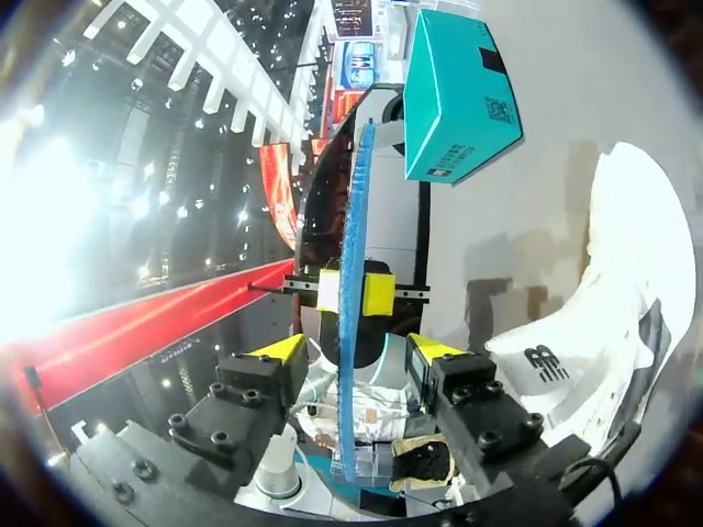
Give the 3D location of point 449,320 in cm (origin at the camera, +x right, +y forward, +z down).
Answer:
(25.9, 59.3, 18.8)

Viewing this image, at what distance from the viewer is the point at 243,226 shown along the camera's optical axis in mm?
5716

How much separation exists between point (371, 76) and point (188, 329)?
26.205ft

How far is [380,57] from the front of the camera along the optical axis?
491.3cm

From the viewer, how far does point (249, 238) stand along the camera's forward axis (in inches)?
235.64

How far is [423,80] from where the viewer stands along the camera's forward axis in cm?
50.3

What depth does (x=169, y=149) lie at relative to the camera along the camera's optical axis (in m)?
3.255

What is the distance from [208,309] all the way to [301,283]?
5723 millimetres

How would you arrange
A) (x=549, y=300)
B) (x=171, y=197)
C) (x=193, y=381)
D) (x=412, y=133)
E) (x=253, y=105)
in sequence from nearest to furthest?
(x=549, y=300) < (x=412, y=133) < (x=171, y=197) < (x=193, y=381) < (x=253, y=105)

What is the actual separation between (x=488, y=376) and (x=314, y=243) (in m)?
2.721

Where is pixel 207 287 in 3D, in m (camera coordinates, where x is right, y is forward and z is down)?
(-3.497, 4.619, 0.810)

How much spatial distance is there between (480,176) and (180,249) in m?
5.313

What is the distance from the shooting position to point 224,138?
15.170 ft

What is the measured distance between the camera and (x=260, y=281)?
616.9 centimetres

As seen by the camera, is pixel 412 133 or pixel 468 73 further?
pixel 412 133

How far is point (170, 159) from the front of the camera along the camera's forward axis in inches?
131.86

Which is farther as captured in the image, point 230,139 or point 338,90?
point 338,90

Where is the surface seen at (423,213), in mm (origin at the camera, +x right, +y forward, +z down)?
(770, 2585, -449)

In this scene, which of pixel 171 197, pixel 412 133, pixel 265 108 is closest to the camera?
pixel 412 133

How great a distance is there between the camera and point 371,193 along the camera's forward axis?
2.577 metres

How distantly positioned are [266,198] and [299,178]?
3.443ft

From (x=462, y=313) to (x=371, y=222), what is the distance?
2145 millimetres

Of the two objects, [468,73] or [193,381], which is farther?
[193,381]
